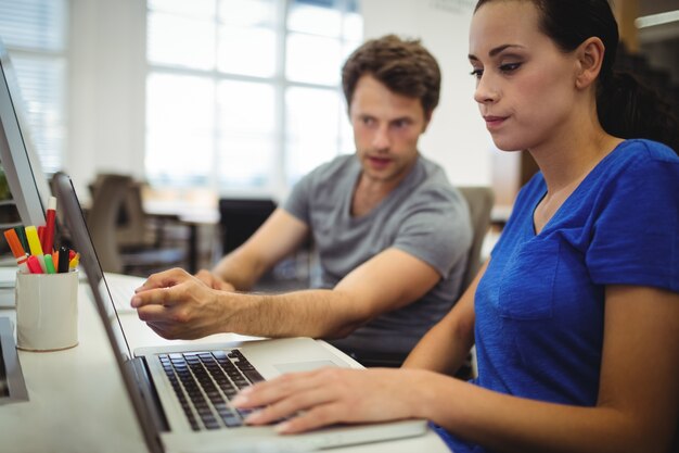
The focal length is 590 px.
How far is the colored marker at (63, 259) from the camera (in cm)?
89.4
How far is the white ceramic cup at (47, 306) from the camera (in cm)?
87.8
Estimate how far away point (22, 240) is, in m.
0.953
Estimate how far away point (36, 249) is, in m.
0.906
